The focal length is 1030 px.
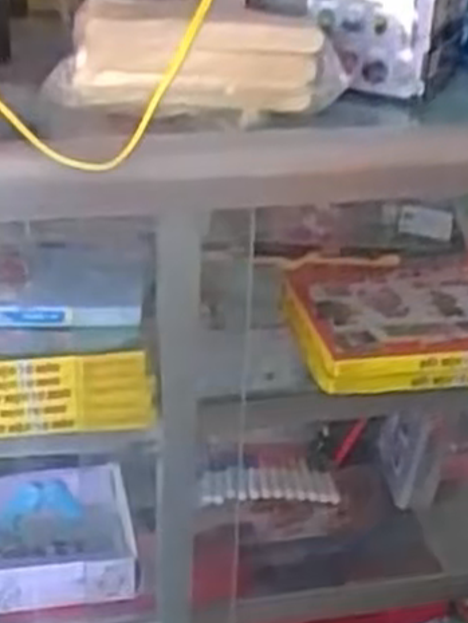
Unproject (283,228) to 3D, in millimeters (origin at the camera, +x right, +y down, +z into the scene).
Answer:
(41, -68, 866)

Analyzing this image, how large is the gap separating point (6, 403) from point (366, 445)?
480 millimetres

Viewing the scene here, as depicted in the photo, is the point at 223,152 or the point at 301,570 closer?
the point at 223,152

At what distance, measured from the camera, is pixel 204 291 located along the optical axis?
88.2cm

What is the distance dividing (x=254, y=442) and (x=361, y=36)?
0.437m

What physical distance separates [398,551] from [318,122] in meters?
0.616

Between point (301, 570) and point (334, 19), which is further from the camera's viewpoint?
point (301, 570)

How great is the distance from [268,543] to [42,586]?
0.332m

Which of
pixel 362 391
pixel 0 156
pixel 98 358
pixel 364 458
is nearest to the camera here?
pixel 0 156

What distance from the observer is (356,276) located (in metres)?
0.882

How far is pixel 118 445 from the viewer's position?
1.007 m

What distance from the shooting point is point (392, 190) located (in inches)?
26.36

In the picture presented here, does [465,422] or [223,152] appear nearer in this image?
[223,152]

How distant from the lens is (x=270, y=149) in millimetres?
638

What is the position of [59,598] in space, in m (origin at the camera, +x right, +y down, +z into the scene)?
(-0.146, 0.240, 0.843)

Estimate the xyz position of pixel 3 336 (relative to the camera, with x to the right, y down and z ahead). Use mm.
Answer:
(-161, 18, 719)

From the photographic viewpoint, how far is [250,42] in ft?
2.113

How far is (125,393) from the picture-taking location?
0.699 metres

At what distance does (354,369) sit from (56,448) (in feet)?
1.230

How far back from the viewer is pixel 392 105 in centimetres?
71.8

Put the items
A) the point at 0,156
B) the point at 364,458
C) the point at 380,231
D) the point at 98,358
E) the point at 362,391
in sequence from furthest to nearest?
the point at 364,458 → the point at 380,231 → the point at 362,391 → the point at 98,358 → the point at 0,156

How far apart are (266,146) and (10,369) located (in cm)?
22.0

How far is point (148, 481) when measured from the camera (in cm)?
101.4
